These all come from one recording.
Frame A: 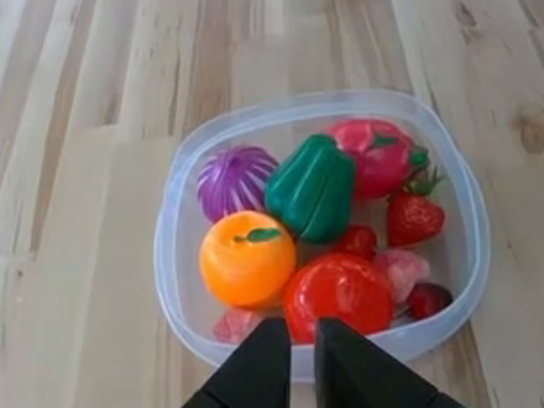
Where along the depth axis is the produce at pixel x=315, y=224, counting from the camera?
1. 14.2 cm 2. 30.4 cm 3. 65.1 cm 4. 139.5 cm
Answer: 2
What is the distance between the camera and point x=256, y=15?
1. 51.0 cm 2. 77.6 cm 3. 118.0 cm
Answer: 1
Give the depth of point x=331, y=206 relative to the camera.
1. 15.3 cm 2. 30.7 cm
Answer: 2
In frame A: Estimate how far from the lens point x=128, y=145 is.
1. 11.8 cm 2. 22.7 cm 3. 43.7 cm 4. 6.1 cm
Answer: 3
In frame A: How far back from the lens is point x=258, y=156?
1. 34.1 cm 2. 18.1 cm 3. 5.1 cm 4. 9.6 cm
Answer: 1
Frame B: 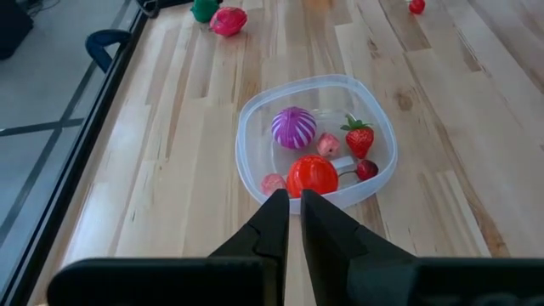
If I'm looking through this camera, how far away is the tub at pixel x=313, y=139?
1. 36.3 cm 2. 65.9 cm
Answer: 1
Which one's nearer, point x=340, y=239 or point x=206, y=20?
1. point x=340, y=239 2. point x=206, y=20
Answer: 1
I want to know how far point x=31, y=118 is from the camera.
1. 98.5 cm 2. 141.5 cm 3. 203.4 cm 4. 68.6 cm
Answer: 3
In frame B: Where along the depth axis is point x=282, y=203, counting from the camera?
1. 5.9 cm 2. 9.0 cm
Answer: 2
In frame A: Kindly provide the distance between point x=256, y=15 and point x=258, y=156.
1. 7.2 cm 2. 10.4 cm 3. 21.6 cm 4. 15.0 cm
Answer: 3
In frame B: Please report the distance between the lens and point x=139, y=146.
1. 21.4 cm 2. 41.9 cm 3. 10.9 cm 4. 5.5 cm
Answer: 2
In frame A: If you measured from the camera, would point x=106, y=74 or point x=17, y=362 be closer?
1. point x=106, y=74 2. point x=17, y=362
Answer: 2
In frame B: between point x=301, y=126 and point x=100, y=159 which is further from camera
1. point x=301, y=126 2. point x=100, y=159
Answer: 2
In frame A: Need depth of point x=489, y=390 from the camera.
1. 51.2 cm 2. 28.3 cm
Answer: 2
